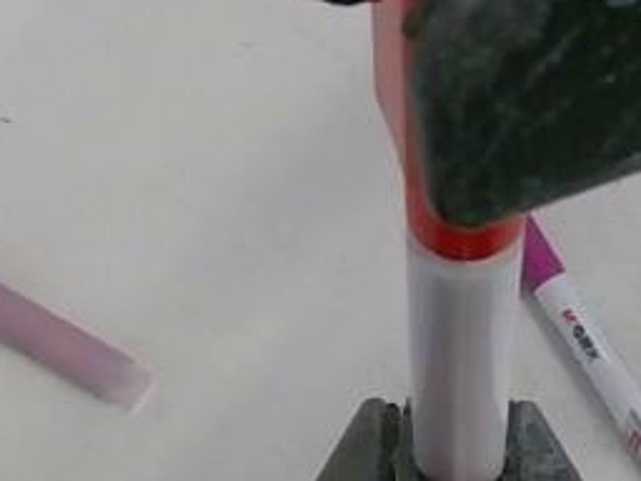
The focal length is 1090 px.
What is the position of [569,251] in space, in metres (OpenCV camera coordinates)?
(0.068, 0.003, 0.292)

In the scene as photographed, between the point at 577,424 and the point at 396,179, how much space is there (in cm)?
8.2

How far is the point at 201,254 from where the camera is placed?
289 mm

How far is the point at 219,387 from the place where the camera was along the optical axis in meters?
0.276

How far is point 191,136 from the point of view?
0.302m

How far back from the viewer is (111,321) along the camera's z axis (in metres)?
0.282

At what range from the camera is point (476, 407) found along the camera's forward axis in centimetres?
9.5

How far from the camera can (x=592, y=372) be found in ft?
0.899

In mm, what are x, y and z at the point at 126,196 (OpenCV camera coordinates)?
(-49, -11, 294)

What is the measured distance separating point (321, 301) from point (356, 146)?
0.046 meters

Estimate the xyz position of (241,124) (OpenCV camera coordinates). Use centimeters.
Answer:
(-2.0, -3.1, 30.3)

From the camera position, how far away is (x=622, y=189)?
0.984 feet

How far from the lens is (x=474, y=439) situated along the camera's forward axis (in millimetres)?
101

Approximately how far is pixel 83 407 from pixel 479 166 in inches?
9.00

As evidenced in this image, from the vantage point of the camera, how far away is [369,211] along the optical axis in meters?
0.295
